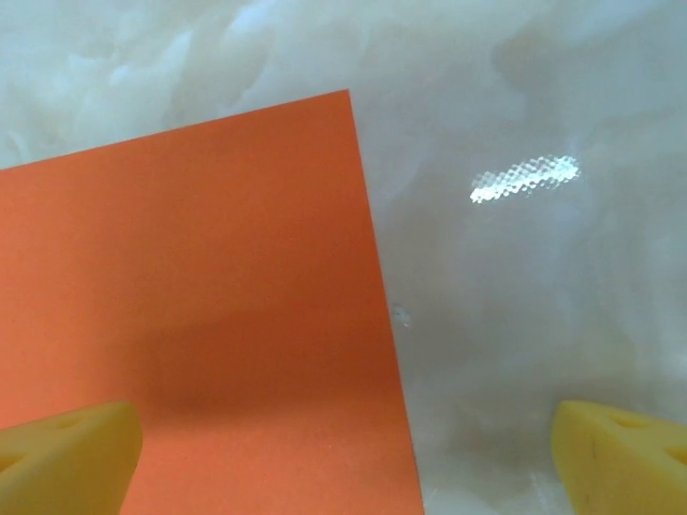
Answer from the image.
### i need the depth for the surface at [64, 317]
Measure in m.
Roughly 0.101 m

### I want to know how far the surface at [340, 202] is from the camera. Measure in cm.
Roughly 8.9 cm

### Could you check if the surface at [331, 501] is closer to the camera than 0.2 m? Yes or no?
Yes

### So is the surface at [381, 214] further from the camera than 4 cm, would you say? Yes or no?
Yes

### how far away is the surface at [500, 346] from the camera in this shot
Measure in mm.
Roughly 90 mm

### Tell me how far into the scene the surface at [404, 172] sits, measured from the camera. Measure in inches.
Roughly 3.4 in

